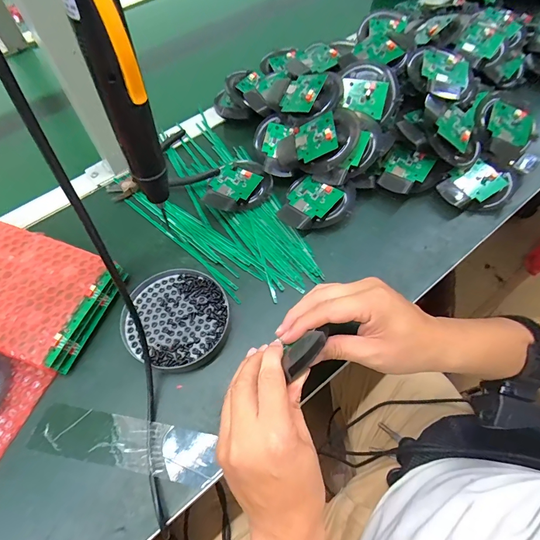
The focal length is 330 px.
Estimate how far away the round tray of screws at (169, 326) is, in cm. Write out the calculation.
Edge pixels: (120, 320), (229, 320)
Physical span ≈ 12.0 cm
Span in pixels = 229 - 120 = 109 px
Depth = focal length × physical span / span in pixels = 330 × 12.0 / 109 = 36.3 cm
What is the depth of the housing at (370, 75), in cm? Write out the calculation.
Edge pixels: (347, 65), (393, 114)
Physical span ≈ 9.1 cm
Span in pixels = √((393 - 347)² + (114 - 65)²) = 67 px
Depth = focal length × physical span / span in pixels = 330 × 9.1 / 67 = 44.8 cm
